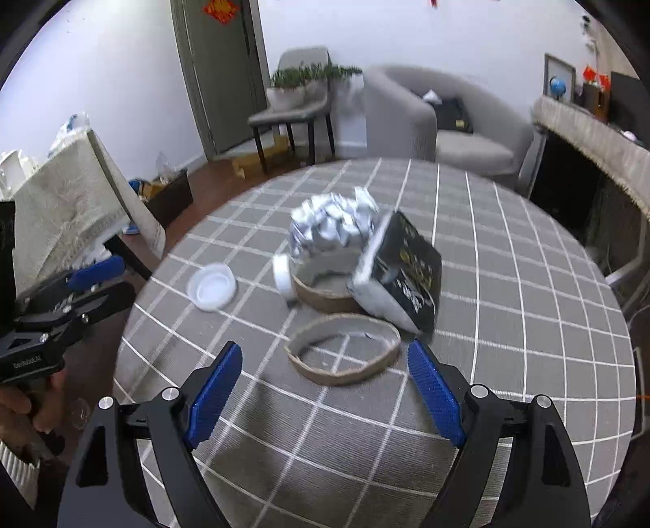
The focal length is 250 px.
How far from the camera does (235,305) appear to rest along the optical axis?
0.17 m

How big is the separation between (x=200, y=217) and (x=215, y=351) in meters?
1.36

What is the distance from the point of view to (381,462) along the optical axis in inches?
3.77

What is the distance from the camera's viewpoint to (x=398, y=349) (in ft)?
0.44

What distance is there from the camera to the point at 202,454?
0.332 feet

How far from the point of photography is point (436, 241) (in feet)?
0.65

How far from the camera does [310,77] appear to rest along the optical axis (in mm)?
1029

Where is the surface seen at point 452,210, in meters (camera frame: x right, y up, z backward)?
(0.132, 0.065, -0.227)

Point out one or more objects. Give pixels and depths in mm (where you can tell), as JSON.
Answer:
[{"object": "white cap", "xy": [283, 273], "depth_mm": 152}, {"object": "grey checked cloth", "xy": [507, 259], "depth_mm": 176}, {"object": "clear plastic lid", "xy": [212, 286]}, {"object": "black-and-white packet", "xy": [399, 275], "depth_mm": 131}]

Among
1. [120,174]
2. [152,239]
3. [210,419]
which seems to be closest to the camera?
[210,419]

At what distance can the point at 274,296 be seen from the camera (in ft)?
0.58

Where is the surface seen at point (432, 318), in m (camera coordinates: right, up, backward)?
(0.062, -0.026, -0.133)

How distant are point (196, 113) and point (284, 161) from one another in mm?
1098

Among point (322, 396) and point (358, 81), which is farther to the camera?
point (358, 81)

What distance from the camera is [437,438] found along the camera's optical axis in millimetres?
99

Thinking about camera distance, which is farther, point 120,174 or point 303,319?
point 120,174

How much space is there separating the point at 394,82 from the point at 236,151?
5.942 ft

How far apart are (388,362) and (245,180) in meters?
1.66
